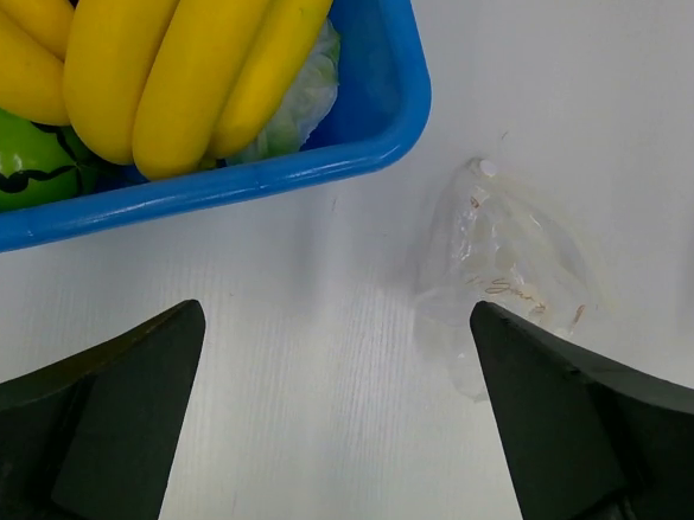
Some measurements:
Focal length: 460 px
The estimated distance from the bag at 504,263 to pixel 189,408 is 28 cm.
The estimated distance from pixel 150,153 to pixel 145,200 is 3 cm.
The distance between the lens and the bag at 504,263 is 38 cm.
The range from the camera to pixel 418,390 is 37 cm.
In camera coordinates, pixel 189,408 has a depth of 35 cm.
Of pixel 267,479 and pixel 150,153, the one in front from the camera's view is pixel 150,153.
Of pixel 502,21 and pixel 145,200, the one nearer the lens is pixel 145,200.
